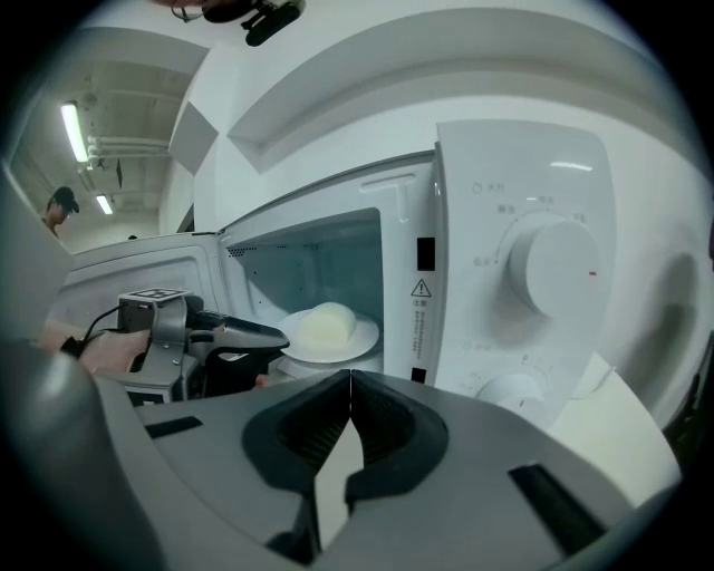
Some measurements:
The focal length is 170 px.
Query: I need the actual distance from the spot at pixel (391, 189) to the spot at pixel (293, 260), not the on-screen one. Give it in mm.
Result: 341
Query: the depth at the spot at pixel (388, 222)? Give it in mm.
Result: 110
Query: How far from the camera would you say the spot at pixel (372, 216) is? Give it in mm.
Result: 125
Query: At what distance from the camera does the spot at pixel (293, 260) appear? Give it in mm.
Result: 395
